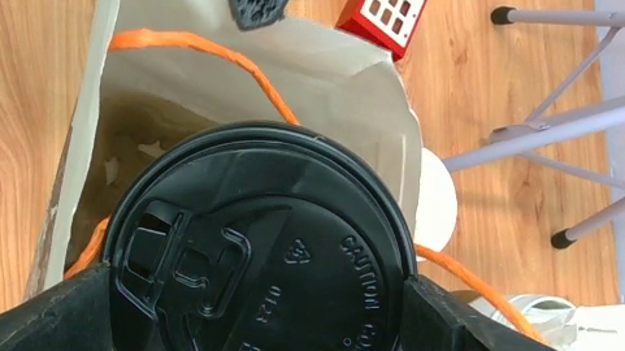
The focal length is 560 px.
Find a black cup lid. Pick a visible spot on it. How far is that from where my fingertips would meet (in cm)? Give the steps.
Where the fingertips would meet: pixel (256, 281), depth: about 14.9 cm
Black cup lid: pixel (259, 255), depth: about 14.2 cm
Forward = object depth - fingertip depth = 14.2 - 14.9 = -0.7 cm
Right of the fingertips: about 0.1 cm
Down from the fingertips: about -0.7 cm
Total distance = sqrt(forward^2 + right^2 + down^2) = sqrt((-0.7)^2 + 0.1^2 + (-0.7)^2) = 1.0 cm
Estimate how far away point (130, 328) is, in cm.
14.1
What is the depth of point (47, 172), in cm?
40.1
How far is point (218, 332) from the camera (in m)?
0.14
